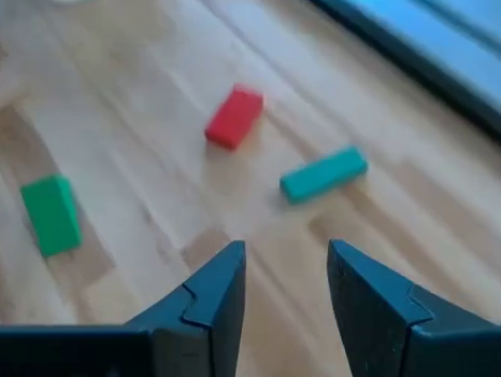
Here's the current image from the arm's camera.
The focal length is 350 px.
| the teal-green block located at x=324, y=176 width across | 0.027m. |
| 3D dist the teal-green block located at x=324, y=176 to the green block located at x=51, y=215 | 0.224m. |
| depth at the red block located at x=233, y=114 | 0.319m. |
| the red block located at x=233, y=114 width across | 0.035m. |
| the teal-green block located at x=324, y=176 end-to-end length | 0.076m. |
| the green block located at x=51, y=215 distance to camera | 0.278m. |
